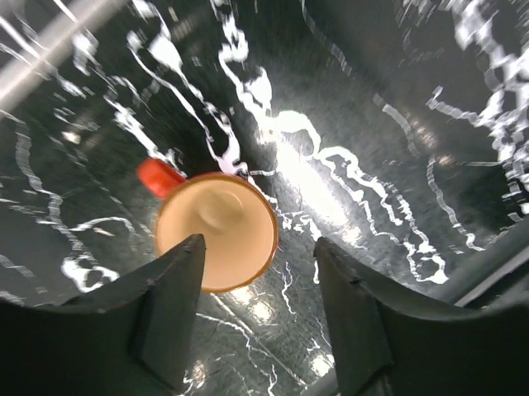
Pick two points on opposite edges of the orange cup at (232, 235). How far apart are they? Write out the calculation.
Physical size ≈ 6.4 cm
Endpoints: (156, 220), (277, 245)
Apparent size = √((277 − 156)² + (245 − 220)²) = 124 px
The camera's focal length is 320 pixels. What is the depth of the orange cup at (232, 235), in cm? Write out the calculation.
Distance from the camera = focal length × physical size / apparent size = 320 × 6.4 / 124 = 16.5 cm
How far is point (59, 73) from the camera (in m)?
0.193
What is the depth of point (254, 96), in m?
0.206
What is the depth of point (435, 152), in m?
0.226
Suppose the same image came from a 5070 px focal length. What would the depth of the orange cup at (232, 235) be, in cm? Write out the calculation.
Distance from the camera = focal length × physical size / apparent size = 5070 × 6.4 / 124 = 261.7 cm
